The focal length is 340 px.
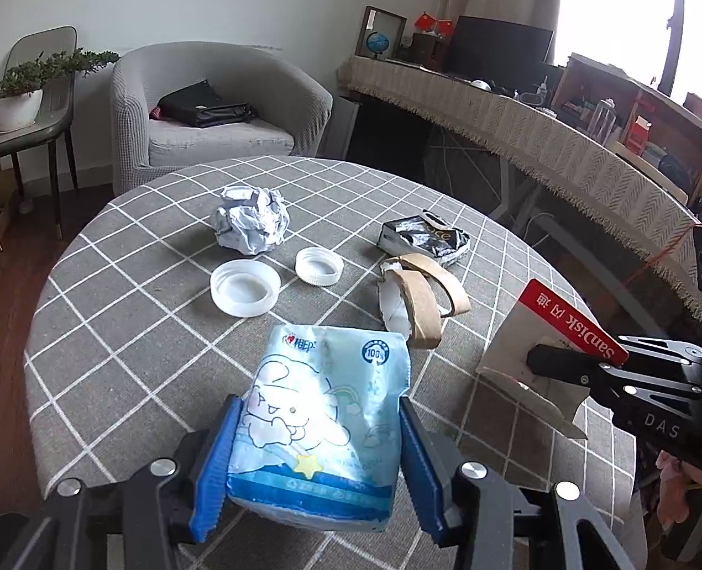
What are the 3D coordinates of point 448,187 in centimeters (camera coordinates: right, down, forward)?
(49.7, -49.7, 162.8)

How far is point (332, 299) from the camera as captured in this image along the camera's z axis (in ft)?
0.688

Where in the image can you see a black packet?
[424, 238]

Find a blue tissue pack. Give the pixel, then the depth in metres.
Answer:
(319,421), 0.105 metres

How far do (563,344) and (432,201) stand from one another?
0.925ft

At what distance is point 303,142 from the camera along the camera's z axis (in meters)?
1.076

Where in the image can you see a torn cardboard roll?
(422, 301)

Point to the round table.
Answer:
[98, 259]

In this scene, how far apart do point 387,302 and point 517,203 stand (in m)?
1.163

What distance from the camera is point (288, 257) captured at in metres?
0.232

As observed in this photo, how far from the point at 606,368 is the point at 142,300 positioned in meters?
0.253

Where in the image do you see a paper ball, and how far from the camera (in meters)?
[250, 219], 0.202 meters

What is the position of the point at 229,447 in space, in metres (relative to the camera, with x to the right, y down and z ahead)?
(-0.036, 0.048, 0.088)

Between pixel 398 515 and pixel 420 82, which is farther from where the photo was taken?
pixel 420 82

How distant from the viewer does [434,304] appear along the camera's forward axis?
17.9 centimetres

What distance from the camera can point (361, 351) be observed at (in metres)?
0.128

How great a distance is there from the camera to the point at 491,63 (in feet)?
4.053

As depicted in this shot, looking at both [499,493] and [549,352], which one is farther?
[549,352]

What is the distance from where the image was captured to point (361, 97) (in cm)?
145.3

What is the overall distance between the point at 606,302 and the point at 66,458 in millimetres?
1243

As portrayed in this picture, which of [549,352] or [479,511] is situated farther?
[549,352]

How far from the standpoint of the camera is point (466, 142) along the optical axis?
149.3 centimetres
